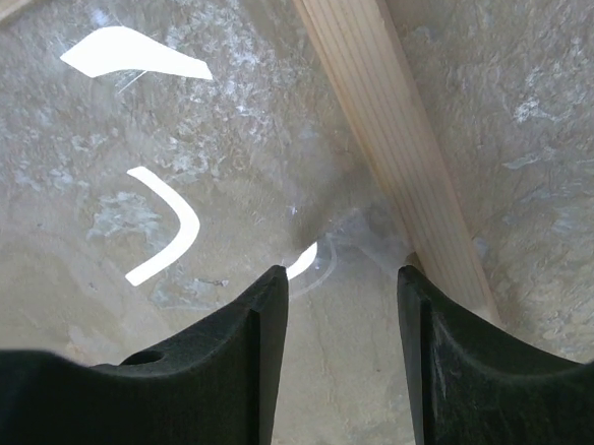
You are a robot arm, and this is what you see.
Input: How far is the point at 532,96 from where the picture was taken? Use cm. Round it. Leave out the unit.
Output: 11
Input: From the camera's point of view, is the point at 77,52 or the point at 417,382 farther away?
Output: point at 77,52
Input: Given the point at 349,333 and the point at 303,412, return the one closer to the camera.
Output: point at 349,333
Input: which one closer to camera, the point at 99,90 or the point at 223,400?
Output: point at 223,400
